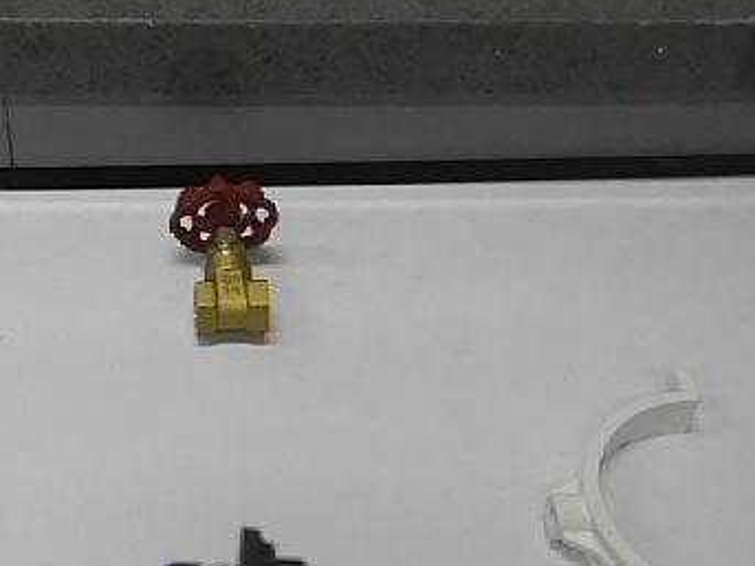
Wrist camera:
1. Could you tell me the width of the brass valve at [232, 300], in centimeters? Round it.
3cm
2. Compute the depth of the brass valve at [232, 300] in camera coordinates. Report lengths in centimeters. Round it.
48cm
